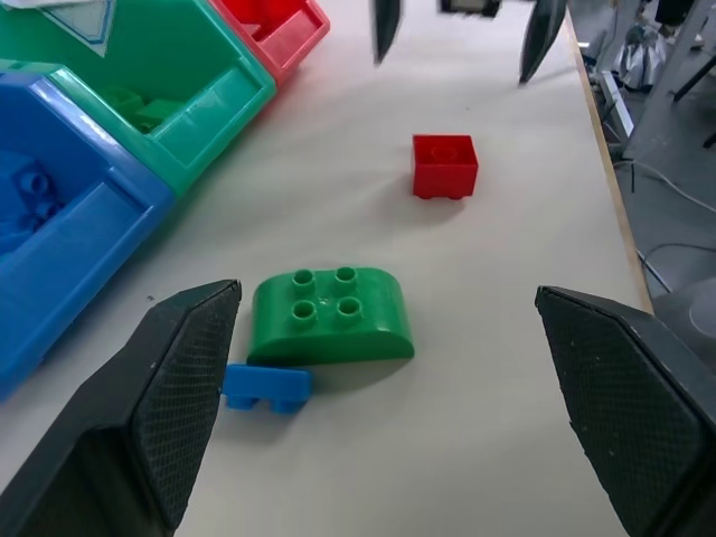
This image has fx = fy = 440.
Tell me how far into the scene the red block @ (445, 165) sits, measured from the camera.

That's 22.1 cm.

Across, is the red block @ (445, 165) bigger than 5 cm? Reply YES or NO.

NO.

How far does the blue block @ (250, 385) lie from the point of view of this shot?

Close to 14.4 cm.

